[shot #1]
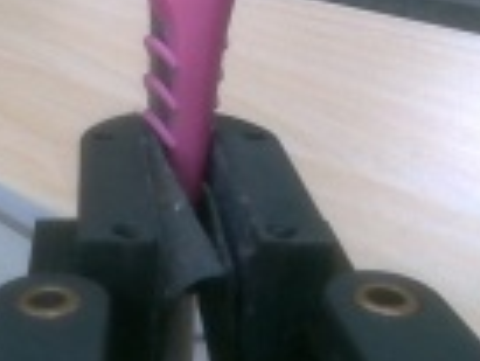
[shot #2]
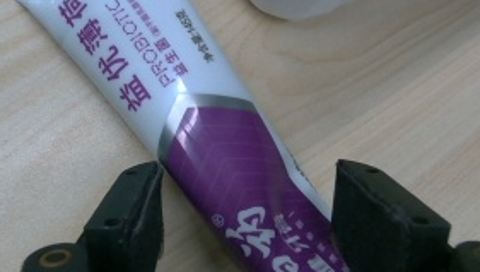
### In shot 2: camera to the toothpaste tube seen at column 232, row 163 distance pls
About 10.4 cm.

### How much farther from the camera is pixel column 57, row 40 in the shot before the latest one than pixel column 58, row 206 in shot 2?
29.8 cm.

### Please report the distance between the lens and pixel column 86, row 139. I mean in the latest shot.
About 11.0 cm.

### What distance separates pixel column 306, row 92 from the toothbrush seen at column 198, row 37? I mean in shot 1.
About 27.5 cm.

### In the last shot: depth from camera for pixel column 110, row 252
About 6.4 cm.

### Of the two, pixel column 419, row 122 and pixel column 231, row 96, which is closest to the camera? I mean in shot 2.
Pixel column 231, row 96.

